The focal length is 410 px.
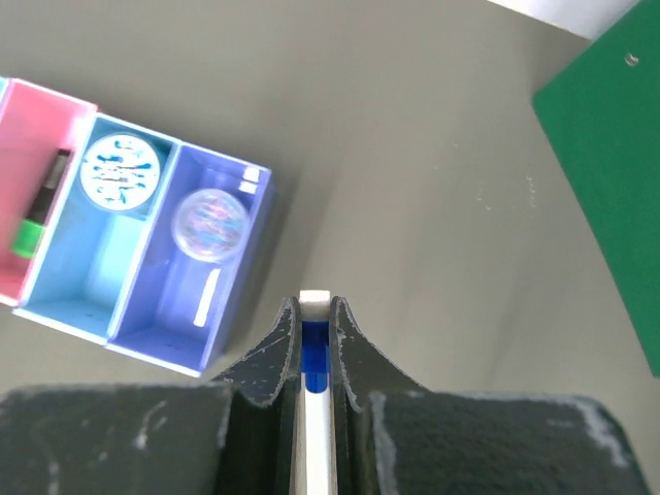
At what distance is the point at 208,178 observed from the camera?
1.241ft

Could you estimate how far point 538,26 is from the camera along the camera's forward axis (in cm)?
39.2

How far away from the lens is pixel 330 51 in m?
0.392

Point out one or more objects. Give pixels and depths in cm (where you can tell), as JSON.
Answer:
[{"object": "blue band", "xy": [315, 357]}, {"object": "purple bin", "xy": [260, 206], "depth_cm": 31.9}]

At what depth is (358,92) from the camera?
1.277 feet

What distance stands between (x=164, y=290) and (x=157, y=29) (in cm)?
25.7

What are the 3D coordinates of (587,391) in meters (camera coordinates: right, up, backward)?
(0.239, -0.130, -0.371)

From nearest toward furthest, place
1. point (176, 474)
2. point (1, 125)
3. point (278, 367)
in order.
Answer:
point (176, 474) → point (278, 367) → point (1, 125)

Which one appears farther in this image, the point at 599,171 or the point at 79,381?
the point at 79,381

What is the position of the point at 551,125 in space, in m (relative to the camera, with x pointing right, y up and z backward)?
(0.206, 0.117, -0.373)

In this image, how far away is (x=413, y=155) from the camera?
0.385 metres

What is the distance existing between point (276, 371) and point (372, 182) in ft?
1.050

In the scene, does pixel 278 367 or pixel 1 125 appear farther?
pixel 1 125

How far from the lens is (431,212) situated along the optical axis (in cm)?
38.2

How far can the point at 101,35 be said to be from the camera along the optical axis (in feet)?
1.297

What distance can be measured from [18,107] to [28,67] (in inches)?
3.88

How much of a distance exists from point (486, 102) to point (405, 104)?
0.256ft

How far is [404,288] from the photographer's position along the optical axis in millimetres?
378
